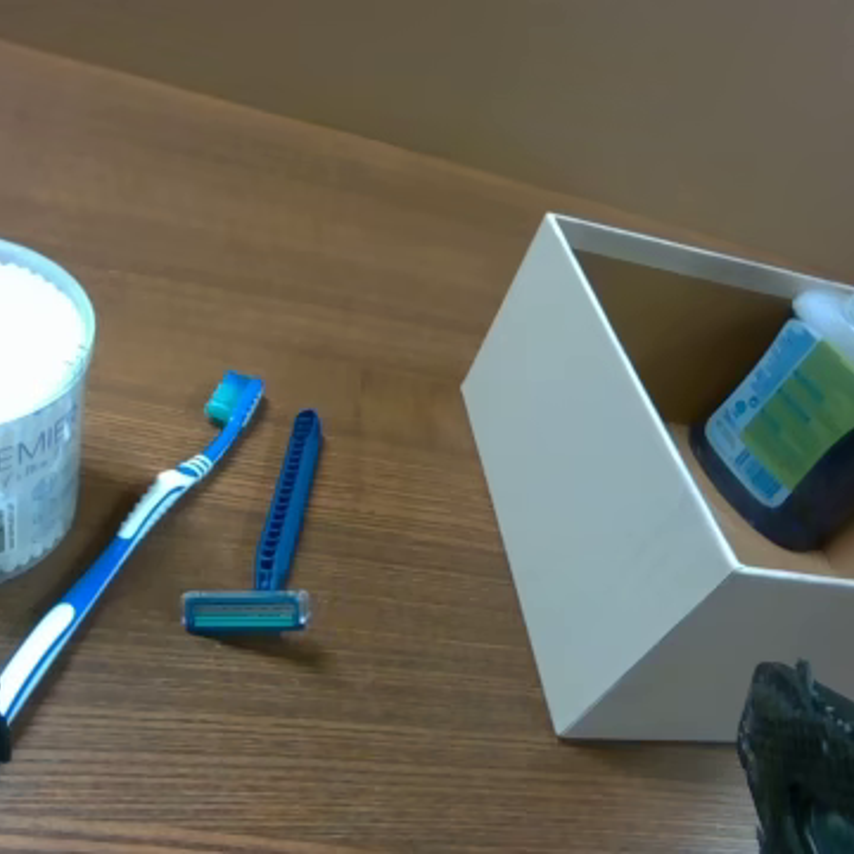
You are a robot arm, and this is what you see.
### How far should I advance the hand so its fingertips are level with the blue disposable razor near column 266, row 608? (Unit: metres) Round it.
roughly 0.13 m

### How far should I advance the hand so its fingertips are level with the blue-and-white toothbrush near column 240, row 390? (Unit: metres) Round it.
roughly 0.24 m

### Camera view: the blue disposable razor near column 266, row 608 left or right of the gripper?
left

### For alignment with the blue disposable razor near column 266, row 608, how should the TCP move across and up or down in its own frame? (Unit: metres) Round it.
left: 0.04 m; down: 0.09 m

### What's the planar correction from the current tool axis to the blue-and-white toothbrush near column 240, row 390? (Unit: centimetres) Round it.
left: 6 cm; down: 6 cm

